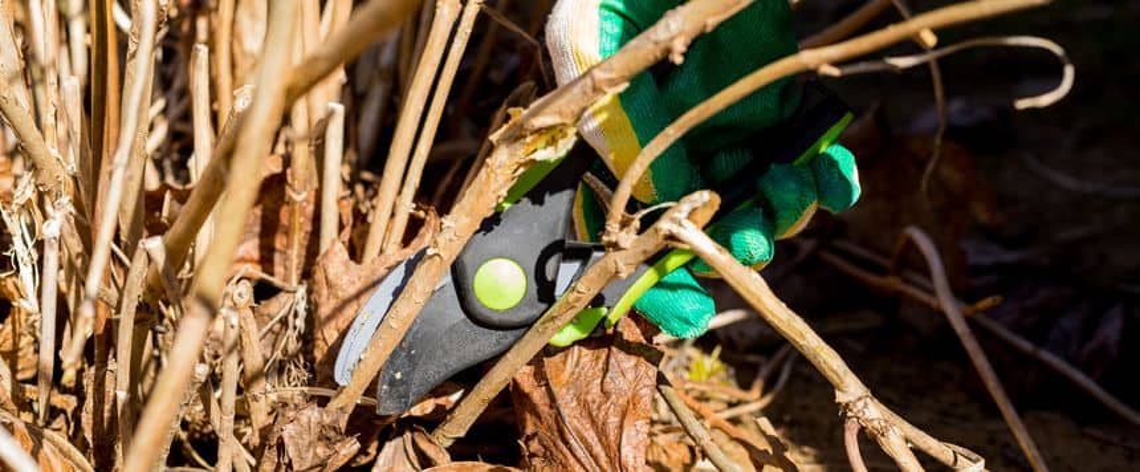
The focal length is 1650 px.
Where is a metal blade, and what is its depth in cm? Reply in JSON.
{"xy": [371, 318], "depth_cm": 56.3}
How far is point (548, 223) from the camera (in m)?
0.560
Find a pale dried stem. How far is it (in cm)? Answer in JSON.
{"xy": [571, 309], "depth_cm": 53.3}
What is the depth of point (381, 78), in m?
0.712
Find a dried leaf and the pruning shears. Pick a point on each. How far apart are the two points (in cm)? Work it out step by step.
Dried leaf: pixel (349, 293), depth ≈ 61.2 cm
Pruning shears: pixel (541, 267), depth ≈ 55.7 cm
Difference across the image ≈ 7.3 cm
Depth difference = 61.2 − 55.7 = 5.5 cm
Distance = √(difference across the image² + depth difference²) = √(7.3² + 5.5²) = 9.1 cm
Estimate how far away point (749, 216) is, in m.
0.547
